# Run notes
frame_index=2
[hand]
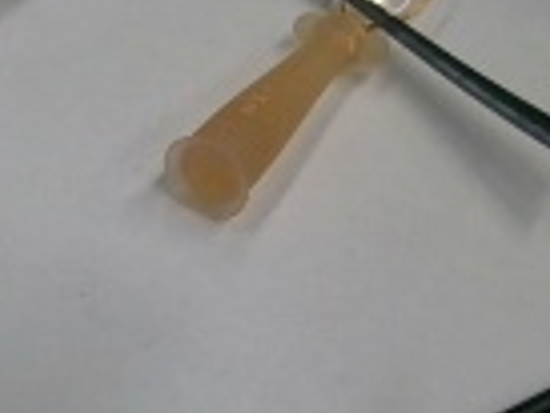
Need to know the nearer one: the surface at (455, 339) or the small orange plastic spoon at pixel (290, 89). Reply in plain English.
That's the surface at (455, 339).

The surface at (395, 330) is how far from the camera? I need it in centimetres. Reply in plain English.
It's about 18.7 centimeters away.

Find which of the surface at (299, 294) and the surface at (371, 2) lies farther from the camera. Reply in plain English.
That's the surface at (371, 2).

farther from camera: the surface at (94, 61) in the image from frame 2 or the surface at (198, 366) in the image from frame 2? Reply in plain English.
the surface at (94, 61) in the image from frame 2

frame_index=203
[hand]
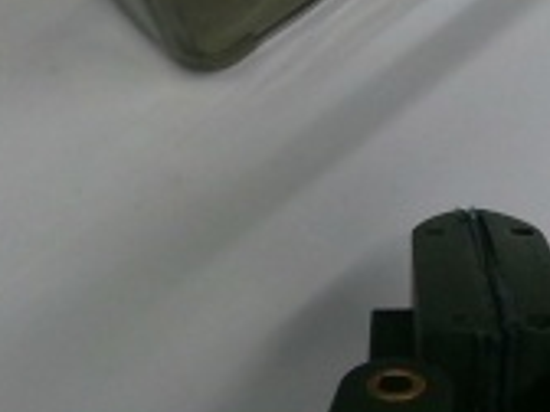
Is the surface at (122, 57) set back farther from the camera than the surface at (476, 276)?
Yep

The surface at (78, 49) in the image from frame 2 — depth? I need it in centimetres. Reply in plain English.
Roughly 23.4 centimeters.

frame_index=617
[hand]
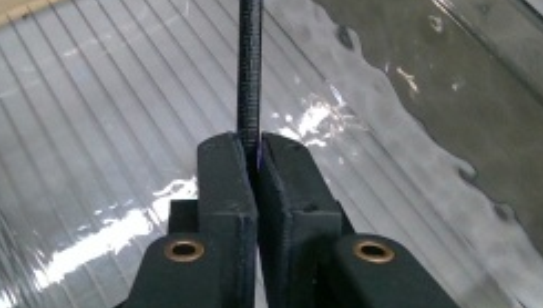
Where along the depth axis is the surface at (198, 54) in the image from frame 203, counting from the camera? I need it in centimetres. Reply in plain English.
Somewhere near 14.3 centimeters.

